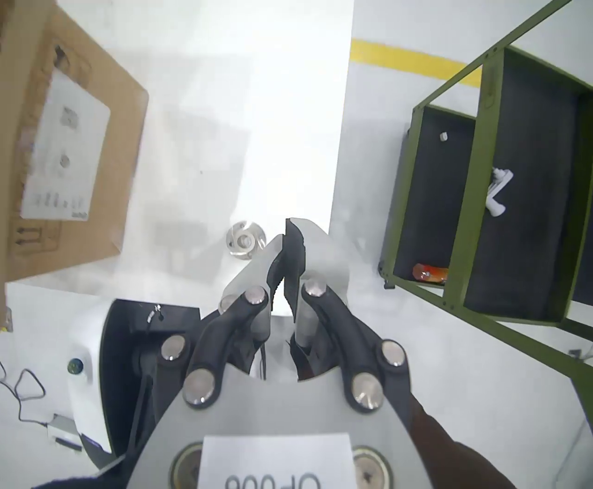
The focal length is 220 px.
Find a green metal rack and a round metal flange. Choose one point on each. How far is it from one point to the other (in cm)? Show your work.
Green metal rack: at (515, 265), depth ≈ 53.8 cm
Round metal flange: at (246, 238), depth ≈ 30.9 cm
Gap across the image ≈ 65.1 cm
Depth gap = 53.8 - 30.9 = 22.9 cm
Distance = √(gap across the image² + depth gap²) = √(65.1² + 22.9²) = 69.0 cm
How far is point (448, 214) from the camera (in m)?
0.83
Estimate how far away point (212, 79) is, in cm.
30.1
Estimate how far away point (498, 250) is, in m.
0.53
